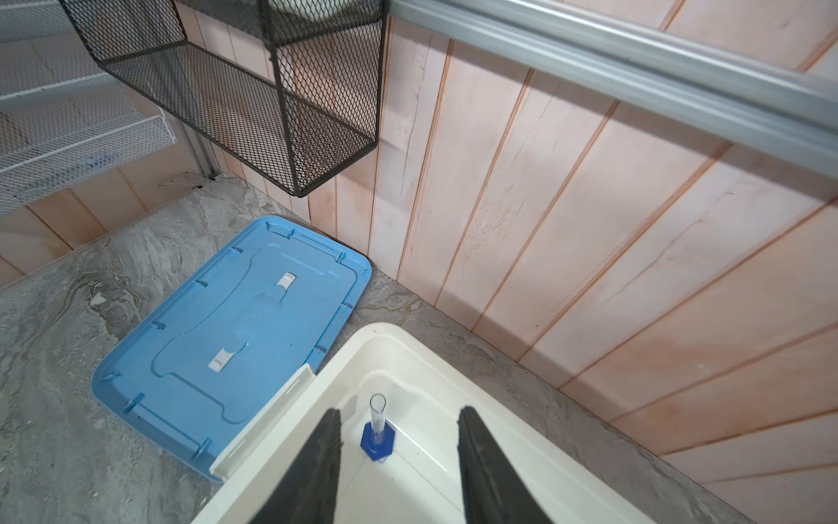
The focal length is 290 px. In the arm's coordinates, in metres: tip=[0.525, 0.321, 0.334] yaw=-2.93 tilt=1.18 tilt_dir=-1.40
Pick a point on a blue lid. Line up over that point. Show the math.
Blue lid: at (205, 361)
Spot straight below the gripper: (367, 497)
Gap right in the picture: about -0.227 m
Gap up in the picture: about 0.137 m
Picture right, in the arm's axes = (cos(yaw), sin(yaw)) = (cos(-2.93), sin(-2.93)) = (-0.978, -0.210)
Picture up, in the arm's axes = (-sin(yaw), cos(yaw)) = (0.210, -0.978)
Move = gap right * picture right + gap up * picture up = -0.227 * (-0.978, -0.210) + 0.137 * (0.210, -0.978) = (0.251, -0.086) m
Goal = tip + move = (0.525, 0.321) + (0.251, -0.086) = (0.776, 0.235) m
Length of the move = sqrt(0.251^2 + (-0.086)^2) = 0.265 m
Lined up before moving (within 0.02 m)? 0.265 >= 0.02, so no
